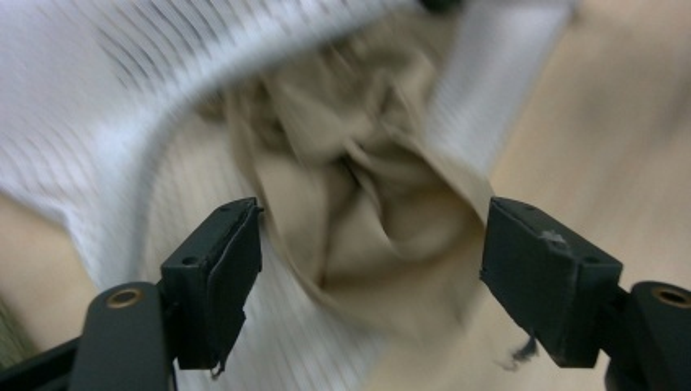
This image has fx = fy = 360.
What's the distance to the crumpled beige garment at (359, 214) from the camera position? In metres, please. 0.137 m
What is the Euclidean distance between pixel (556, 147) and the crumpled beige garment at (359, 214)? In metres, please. 0.129 m
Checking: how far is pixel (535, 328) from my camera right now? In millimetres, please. 73 mm
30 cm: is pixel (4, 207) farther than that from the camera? no
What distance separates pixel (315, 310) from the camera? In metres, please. 0.135 m
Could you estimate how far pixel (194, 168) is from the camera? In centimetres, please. 17.2 cm
